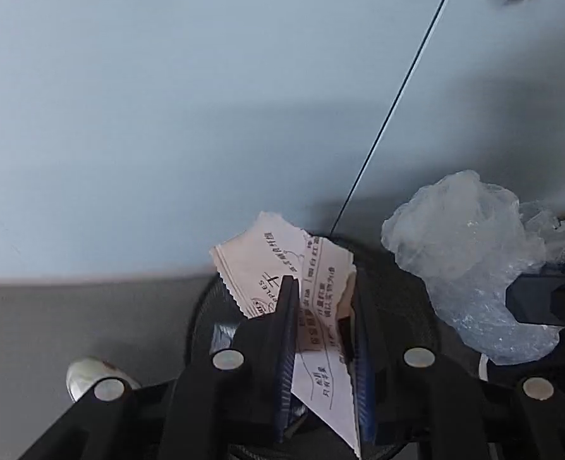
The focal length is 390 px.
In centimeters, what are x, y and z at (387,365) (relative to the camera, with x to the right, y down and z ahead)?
(2.2, 3.0, 8.0)

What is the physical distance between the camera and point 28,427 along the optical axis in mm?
509

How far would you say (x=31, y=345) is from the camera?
56.4 centimetres

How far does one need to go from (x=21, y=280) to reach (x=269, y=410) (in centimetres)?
68.3

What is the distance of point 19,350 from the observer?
0.556 meters

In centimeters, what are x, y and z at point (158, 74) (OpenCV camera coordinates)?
(-8.0, -9.6, 22.5)

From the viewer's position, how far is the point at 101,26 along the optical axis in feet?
0.590

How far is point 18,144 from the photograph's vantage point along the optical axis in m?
0.254

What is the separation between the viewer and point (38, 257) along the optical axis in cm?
46.6

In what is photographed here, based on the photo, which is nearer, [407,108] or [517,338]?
[517,338]

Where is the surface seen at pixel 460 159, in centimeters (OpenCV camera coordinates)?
(20.0, -7.7, 40.2)

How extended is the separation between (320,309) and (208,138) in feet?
0.698

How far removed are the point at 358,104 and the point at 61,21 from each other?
22.0cm

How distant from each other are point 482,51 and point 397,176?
187 mm

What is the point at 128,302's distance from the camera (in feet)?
2.024

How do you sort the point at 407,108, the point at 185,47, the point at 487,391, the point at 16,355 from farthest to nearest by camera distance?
the point at 16,355, the point at 407,108, the point at 185,47, the point at 487,391

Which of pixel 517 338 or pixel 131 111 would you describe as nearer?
pixel 517 338

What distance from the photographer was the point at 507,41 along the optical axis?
0.767ft

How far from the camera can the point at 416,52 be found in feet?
0.789

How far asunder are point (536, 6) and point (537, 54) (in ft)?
0.198

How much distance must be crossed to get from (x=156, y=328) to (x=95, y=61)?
19.43 inches

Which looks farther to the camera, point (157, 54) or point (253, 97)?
point (253, 97)

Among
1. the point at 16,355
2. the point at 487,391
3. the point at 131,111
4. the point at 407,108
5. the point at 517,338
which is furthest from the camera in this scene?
the point at 16,355
